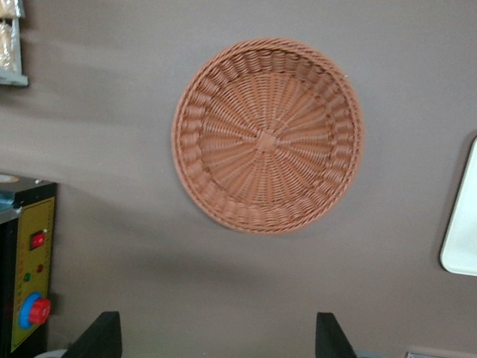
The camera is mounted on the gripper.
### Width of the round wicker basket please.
292 mm

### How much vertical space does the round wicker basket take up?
57 mm

